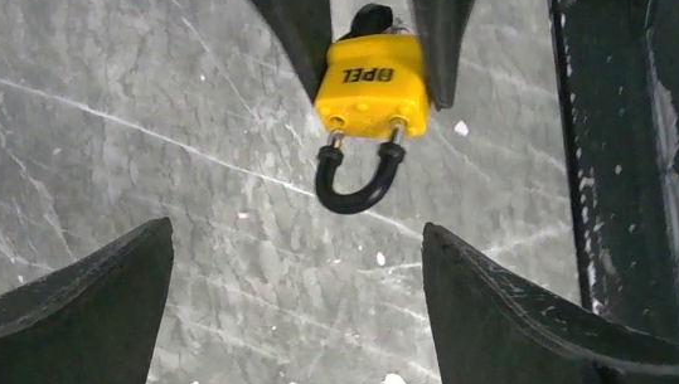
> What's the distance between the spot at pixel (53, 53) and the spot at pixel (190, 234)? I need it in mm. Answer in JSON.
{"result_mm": 158}
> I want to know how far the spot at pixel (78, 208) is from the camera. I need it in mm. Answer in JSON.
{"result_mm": 350}
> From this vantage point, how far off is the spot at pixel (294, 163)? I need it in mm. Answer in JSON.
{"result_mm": 367}
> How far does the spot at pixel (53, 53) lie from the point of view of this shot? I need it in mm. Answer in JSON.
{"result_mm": 361}
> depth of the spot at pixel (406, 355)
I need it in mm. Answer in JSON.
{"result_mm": 357}
